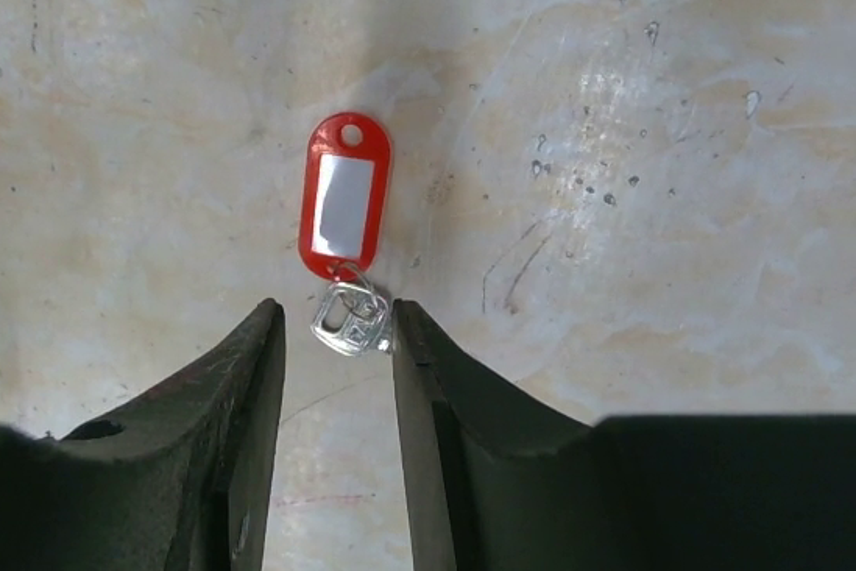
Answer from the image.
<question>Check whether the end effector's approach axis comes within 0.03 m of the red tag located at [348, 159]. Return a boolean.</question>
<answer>true</answer>
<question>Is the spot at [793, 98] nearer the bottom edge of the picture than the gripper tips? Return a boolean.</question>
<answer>false</answer>
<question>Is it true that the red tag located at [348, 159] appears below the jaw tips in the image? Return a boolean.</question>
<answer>false</answer>
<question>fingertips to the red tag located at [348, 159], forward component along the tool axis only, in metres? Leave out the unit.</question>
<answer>0.041</answer>
